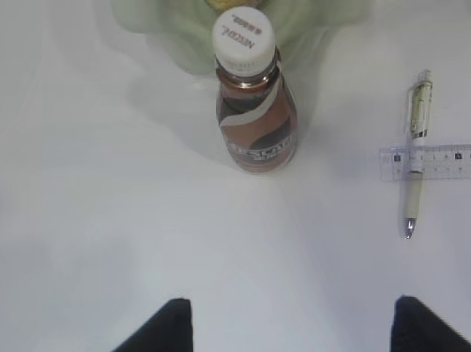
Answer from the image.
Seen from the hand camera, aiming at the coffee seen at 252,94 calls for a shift up.
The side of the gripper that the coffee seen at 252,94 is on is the left.
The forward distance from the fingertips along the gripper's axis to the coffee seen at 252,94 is 16.6 centimeters.
